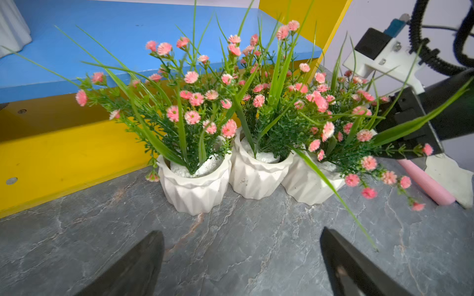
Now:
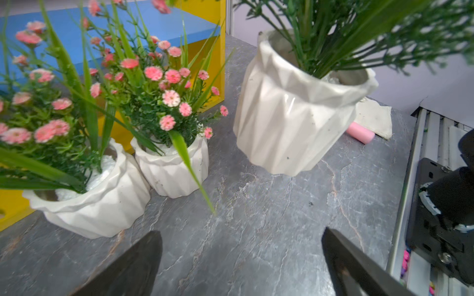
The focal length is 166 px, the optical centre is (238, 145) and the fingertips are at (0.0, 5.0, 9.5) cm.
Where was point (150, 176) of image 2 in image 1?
[241, 174]
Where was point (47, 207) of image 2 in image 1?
[175, 179]
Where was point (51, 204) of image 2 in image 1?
[179, 178]
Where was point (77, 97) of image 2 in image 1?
[233, 99]
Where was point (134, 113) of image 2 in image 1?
[271, 124]
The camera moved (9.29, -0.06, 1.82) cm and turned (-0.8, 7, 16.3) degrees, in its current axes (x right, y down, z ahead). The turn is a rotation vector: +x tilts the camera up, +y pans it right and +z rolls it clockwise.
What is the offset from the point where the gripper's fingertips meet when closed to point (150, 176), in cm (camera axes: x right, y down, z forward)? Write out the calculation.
Same point in image 1: (241, 174)
Lens distortion: small
With the camera's turn undone = (241, 174) rotated by (0.8, -7, -16.3) degrees = (229, 173)
Parallax in x = 229 - 150 = 79 px
Pixels from centre = 229 - 238 = -9 px
Depth = (focal length · move right - pixels from centre · move ahead) / parallax = (166 · 9.29 - (-9) · 1.82) / 79 = (1542.14 - (-16.38)) / 79 = 1558.52 / 79 = 19.7 cm
Right of the camera ≈ -10.4 cm
Down from the camera ≈ 3.4 cm
Offset = (right, down, depth) - fingertips = (-10.4, 3.4, 19.7) - (0.0, 5.0, 9.5) = (-10.4, -1.6, 10.2) cm
Between the fingers? no
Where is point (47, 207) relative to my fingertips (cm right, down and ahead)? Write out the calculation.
Same point in image 1: (175, 179)
Lens distortion: small
With the camera's turn undone = (175, 179) rotated by (0.8, -7, -16.3) degrees = (164, 198)
Parallax in x = 164 - 47 = 117 px
Pixels from centre = 164 - 238 = -74 px
Depth = (focal length · move right - pixels from centre · move ahead) / parallax = (166 · 9.29 - (-74) · 1.82) / 117 = (1542.14 - (-134.68)) / 117 = 1676.82 / 117 = 14.3 cm
Right of the camera ≈ -16.6 cm
Down from the camera ≈ 5.0 cm
Offset = (right, down, depth) - fingertips = (-16.6, 5.0, 14.3) - (0.0, 5.0, 9.5) = (-16.6, 0.0, 4.8) cm
Between the fingers? no
